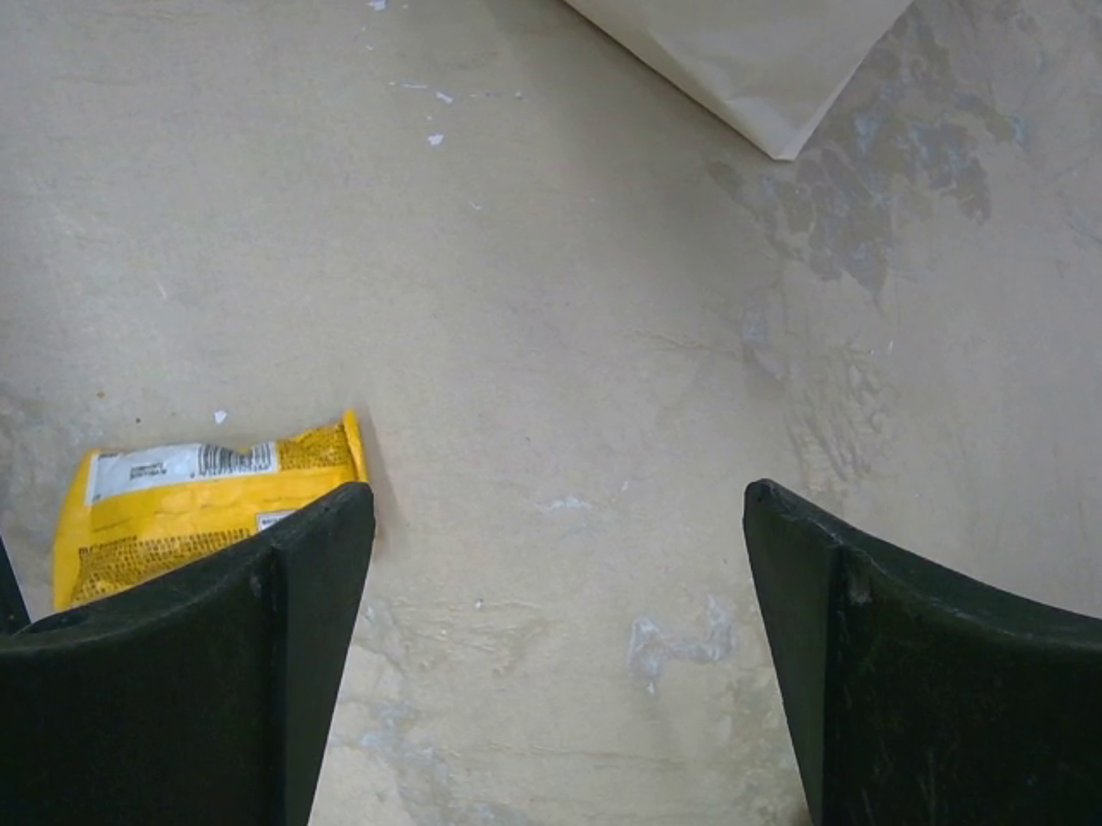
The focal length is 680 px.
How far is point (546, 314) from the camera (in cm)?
33.2
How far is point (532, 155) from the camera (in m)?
0.34
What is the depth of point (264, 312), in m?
0.31
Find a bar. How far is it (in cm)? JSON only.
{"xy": [190, 499], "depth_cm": 26.8}
